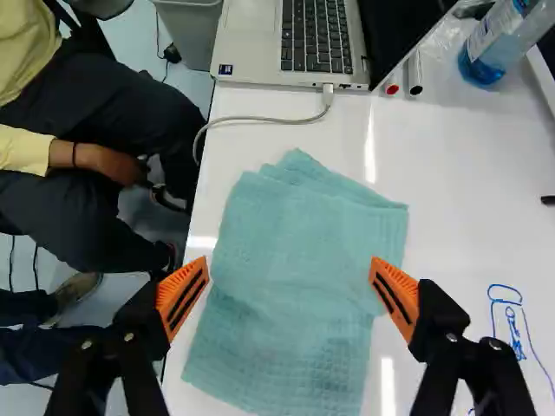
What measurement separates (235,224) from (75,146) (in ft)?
1.61

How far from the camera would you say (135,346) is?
0.10 metres

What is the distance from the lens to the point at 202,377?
6.87 inches

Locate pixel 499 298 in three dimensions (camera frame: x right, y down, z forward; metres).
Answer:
(0.236, 0.092, 0.223)

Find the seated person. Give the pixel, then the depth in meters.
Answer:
[64, 182], 0.433 meters

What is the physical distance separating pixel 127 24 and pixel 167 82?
0.65m

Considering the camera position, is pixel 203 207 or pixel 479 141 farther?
pixel 479 141

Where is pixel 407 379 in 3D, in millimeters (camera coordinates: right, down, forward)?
(116, 156, 195)

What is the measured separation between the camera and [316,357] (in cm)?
18.0

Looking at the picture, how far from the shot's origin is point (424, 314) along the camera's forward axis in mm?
112

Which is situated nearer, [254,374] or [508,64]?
[254,374]

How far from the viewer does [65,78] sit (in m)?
0.44

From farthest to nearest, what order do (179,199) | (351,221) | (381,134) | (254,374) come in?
(179,199) > (381,134) > (351,221) > (254,374)

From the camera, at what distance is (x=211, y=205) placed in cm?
23.7

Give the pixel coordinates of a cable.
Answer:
(260, 120)

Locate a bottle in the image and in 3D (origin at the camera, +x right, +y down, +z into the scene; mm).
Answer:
(493, 55), at (296, -227, 280)

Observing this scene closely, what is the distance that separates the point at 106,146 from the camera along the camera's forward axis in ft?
1.64

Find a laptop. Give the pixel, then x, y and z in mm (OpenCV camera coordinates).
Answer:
(299, 52), at (20, -237, 298)

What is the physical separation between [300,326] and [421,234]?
0.570 ft

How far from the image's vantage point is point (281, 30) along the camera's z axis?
0.31 m

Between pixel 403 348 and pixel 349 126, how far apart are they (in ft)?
0.87
